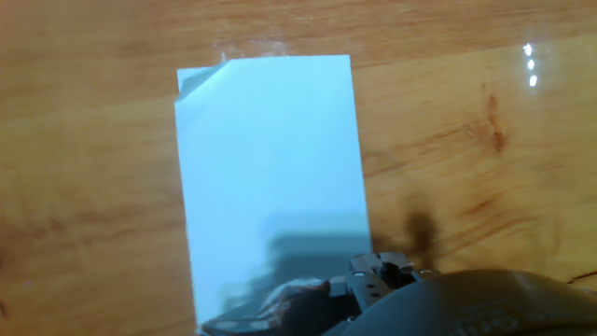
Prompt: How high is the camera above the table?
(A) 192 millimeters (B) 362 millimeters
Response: B

